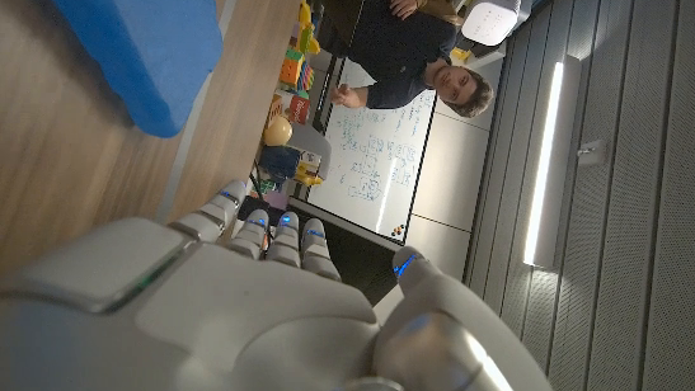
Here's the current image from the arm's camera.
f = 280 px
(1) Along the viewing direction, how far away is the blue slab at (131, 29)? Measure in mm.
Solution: 119 mm.
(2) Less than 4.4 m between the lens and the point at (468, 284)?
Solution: Yes.
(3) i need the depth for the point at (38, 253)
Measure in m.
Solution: The point at (38, 253) sits about 0.126 m away.
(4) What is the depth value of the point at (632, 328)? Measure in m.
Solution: Maybe 1.250 m.
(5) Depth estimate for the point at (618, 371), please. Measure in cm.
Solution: Depth: 126.0 cm.
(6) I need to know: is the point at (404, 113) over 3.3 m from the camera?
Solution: No.
